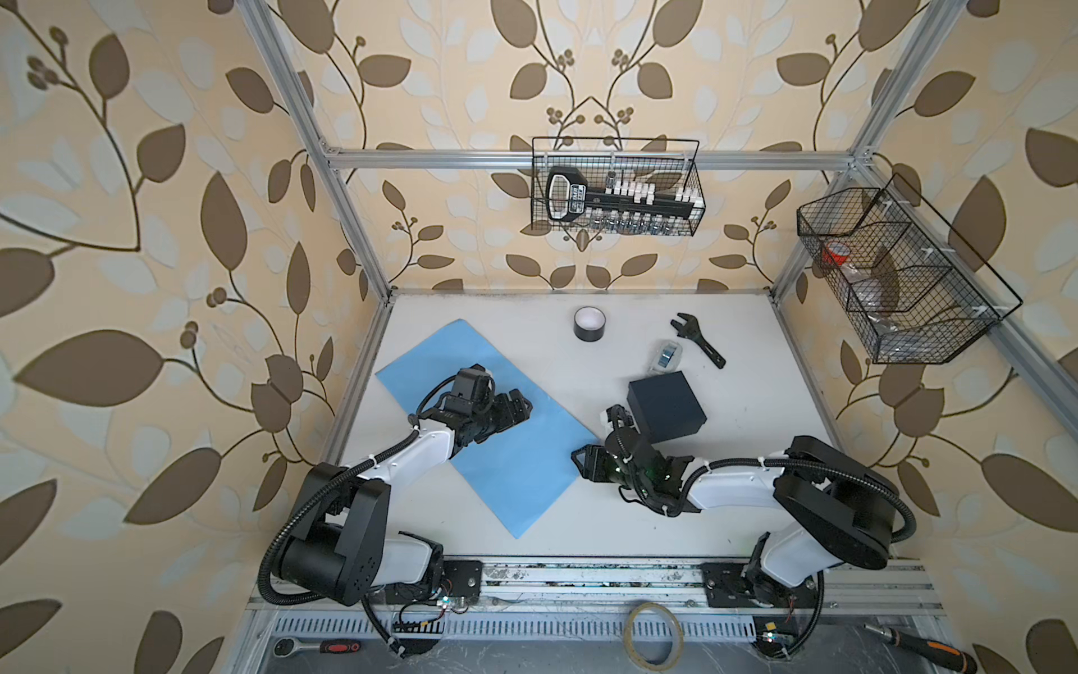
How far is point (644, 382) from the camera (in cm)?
94.5
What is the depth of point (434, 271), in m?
1.206
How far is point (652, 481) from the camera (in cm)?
68.4
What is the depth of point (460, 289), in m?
1.271
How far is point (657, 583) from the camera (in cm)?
76.6
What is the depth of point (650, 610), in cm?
73.3
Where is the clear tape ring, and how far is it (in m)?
(673, 621), 0.680 m
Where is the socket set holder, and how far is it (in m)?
(622, 206), 0.858 m
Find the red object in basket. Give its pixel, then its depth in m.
(836, 253), 0.897 m
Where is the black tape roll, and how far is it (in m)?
(589, 321), 1.145 m
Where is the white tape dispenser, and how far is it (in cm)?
(666, 358), 102.1 cm
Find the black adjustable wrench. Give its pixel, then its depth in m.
(690, 329), 1.127 m
